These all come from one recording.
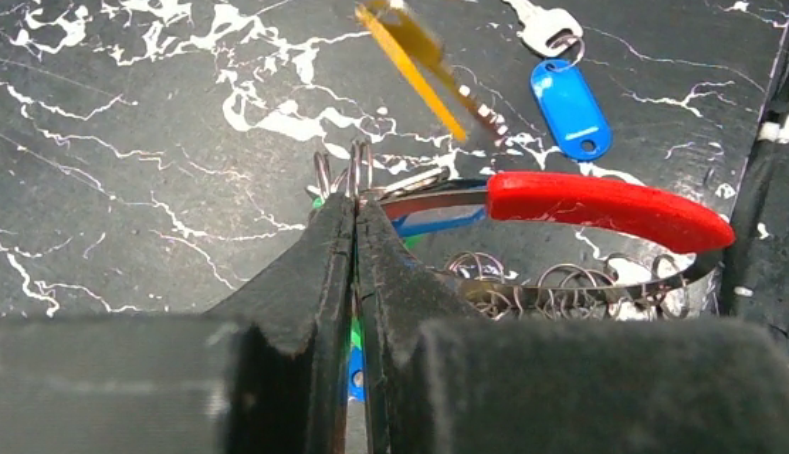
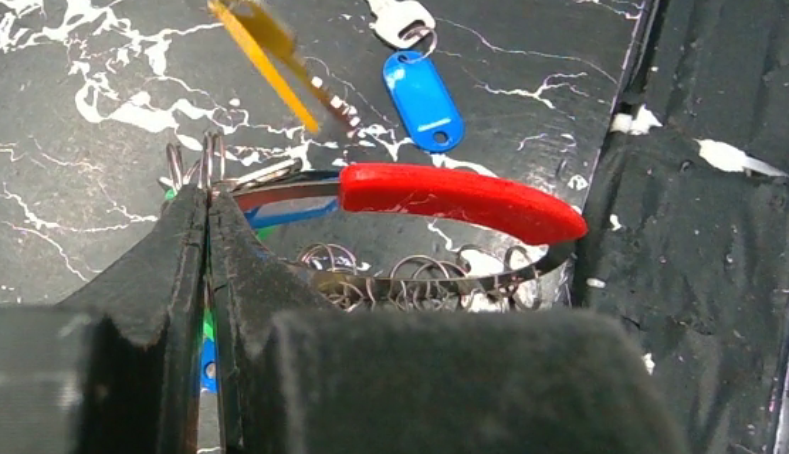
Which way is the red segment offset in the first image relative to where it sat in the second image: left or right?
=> right
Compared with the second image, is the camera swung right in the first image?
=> no
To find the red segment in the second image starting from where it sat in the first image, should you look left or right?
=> left
